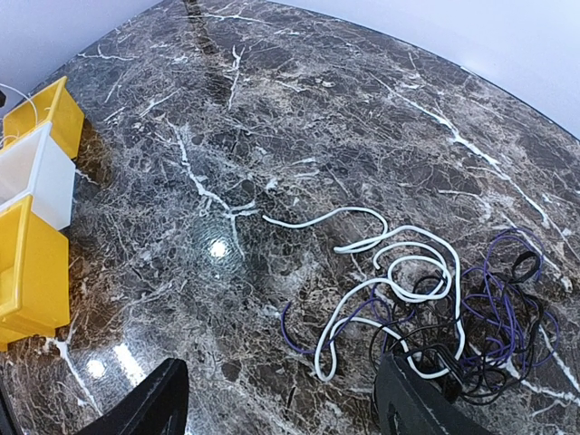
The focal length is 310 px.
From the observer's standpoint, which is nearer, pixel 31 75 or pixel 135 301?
pixel 135 301

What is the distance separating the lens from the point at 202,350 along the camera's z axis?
224 mm

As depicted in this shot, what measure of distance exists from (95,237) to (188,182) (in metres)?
0.121

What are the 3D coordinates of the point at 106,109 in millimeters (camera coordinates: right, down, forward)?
(-275, -171, 416)

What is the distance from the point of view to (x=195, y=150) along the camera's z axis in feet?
1.091

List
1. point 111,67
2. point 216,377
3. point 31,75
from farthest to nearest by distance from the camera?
point 31,75, point 111,67, point 216,377

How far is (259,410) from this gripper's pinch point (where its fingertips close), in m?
0.136

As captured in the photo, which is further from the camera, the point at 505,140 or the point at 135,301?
the point at 505,140

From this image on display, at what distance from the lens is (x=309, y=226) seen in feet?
0.874

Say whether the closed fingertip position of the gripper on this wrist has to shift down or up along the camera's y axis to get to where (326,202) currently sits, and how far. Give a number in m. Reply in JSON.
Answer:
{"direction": "up", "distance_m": 0.066}

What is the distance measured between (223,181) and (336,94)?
0.172m

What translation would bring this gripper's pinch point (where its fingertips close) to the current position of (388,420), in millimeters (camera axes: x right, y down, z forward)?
(35, 15, -10)

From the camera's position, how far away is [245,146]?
0.324 m

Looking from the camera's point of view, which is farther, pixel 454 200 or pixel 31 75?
pixel 31 75

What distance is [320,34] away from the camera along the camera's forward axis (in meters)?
0.429

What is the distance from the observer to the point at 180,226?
28.4 cm

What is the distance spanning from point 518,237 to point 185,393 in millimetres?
290

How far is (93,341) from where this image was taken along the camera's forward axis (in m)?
0.236

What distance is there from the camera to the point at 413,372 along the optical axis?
7.9 centimetres

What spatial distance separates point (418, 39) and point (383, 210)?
0.341 meters

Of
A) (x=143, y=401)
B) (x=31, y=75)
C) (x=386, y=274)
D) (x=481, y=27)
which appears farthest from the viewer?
(x=31, y=75)

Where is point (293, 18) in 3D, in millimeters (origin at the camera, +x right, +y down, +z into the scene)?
(21, -353, 473)

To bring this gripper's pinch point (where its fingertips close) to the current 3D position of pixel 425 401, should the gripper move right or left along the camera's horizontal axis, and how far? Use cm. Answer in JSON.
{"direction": "right", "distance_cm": 3.6}

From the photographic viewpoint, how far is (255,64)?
405mm

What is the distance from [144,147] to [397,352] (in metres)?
0.347

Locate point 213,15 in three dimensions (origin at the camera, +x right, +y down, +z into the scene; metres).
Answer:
(-0.139, -0.414, 0.534)

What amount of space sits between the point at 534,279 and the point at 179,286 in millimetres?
314
